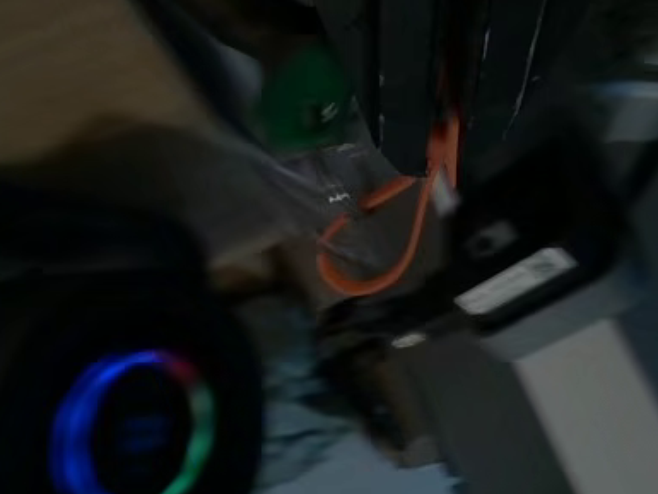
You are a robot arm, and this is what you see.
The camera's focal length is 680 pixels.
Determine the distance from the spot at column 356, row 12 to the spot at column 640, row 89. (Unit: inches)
The actual distance between the spot at column 356, row 12 and the spot at column 640, row 89 is close to 8.0 in.
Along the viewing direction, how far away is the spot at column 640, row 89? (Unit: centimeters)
In this image, the depth of the spot at column 640, row 89 is roughly 24.0 cm.
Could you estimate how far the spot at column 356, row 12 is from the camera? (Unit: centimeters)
The spot at column 356, row 12 lies at roughly 7.3 cm from the camera.
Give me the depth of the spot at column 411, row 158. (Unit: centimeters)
The camera sees the spot at column 411, row 158 at a depth of 9.3 cm.
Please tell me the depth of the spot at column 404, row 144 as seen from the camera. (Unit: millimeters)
Seen from the camera, the spot at column 404, row 144 lies at a depth of 90 mm.
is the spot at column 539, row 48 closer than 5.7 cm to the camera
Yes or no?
No
